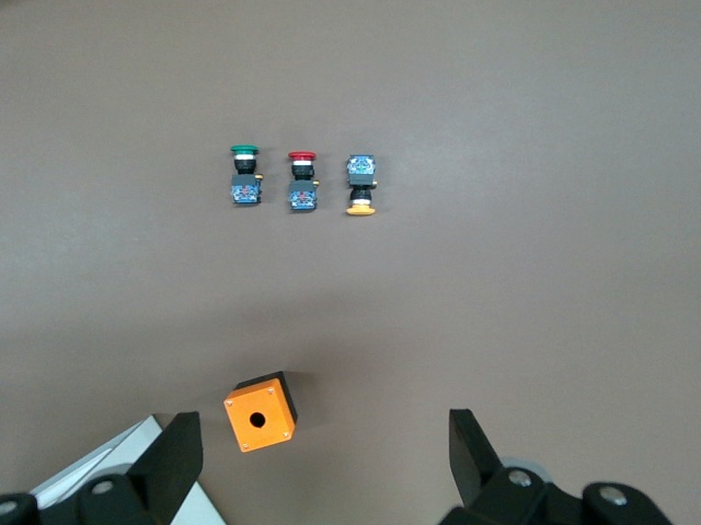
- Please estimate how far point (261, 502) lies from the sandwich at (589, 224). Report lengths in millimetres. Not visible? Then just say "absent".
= absent
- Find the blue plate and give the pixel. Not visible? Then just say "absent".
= absent
